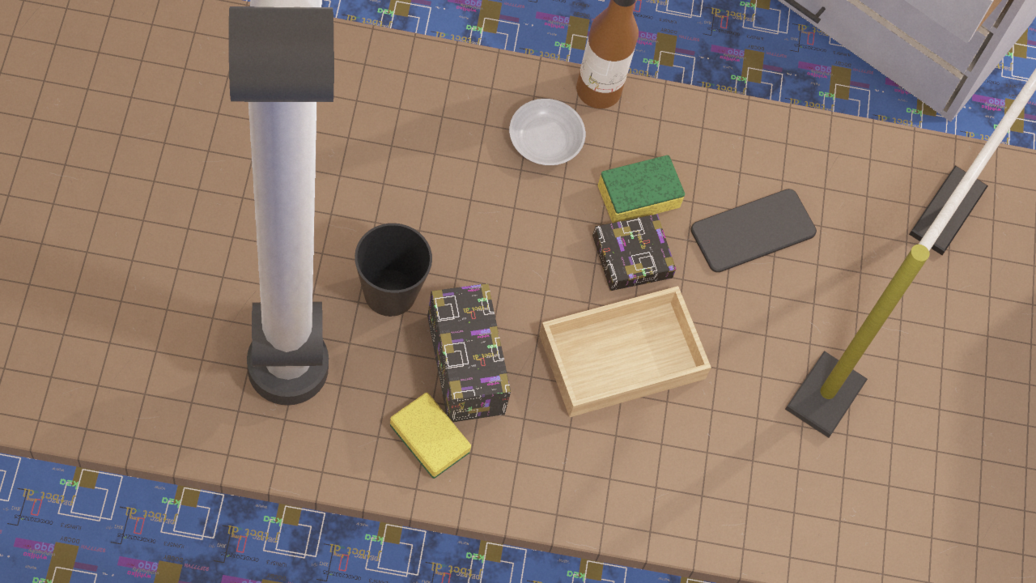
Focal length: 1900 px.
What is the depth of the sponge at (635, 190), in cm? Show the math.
Physical span ≈ 10.0 cm
Opposite edges: (603, 199), (679, 180)
Span in the image = sqrt((679 - 603)^2 + (199 - 180)^2) = 78 px
Distance from the camera = focal length * physical span / span in the image = 1900 * 10.0 / 78 = 243.6 cm
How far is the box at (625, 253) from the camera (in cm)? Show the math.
Physical span ≈ 8.7 cm
Opposite edges: (600, 259), (667, 245)
Span in the image = sqrt((667 - 600)^2 + (259 - 245)^2) = 68 px
Distance from the camera = focal length * physical span / span in the image = 1900 * 8.7 / 68 = 243.1 cm
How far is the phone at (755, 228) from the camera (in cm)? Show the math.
Physical span ≈ 15.1 cm
Opposite edges: (700, 249), (806, 210)
Span in the image = sqrt((806 - 700)^2 + (249 - 210)^2) = 113 px
Distance from the camera = focal length * physical span / span in the image = 1900 * 15.1 / 113 = 253.9 cm
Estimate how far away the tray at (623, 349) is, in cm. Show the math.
Physical span ≈ 18.6 cm
Opposite edges: (552, 370), (695, 330)
Span in the image = sqrt((695 - 552)^2 + (370 - 330)^2) = 148 px
Distance from the camera = focal length * physical span / span in the image = 1900 * 18.6 / 148 = 238.8 cm
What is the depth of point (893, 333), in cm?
236.6
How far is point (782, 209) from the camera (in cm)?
241.6
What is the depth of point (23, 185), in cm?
233.0
